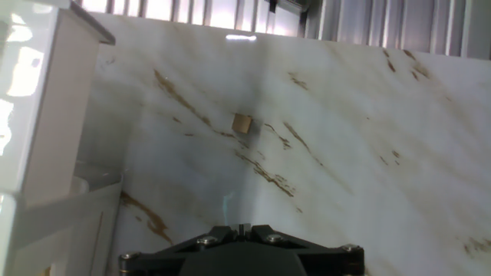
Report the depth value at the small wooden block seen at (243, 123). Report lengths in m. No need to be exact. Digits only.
0.43
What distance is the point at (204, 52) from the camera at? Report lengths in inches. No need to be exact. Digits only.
17
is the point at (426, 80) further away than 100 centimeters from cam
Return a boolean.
false
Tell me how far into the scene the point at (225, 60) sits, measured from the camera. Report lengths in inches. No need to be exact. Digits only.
17
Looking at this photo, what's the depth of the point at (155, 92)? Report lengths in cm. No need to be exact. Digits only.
43
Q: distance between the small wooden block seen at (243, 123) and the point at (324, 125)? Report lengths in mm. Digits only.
101
